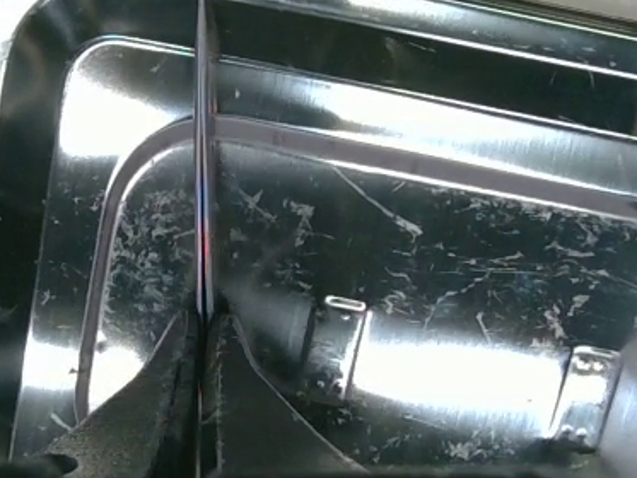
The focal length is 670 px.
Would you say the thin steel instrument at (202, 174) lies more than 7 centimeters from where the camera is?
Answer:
yep
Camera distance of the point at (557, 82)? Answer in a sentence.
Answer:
The point at (557, 82) is at a depth of 14.4 centimeters.
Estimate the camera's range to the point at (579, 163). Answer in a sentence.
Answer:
The depth of the point at (579, 163) is 14.9 centimeters.
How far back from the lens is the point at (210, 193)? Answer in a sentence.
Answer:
From the viewpoint of this photo, the point at (210, 193) is 14.4 centimeters away.
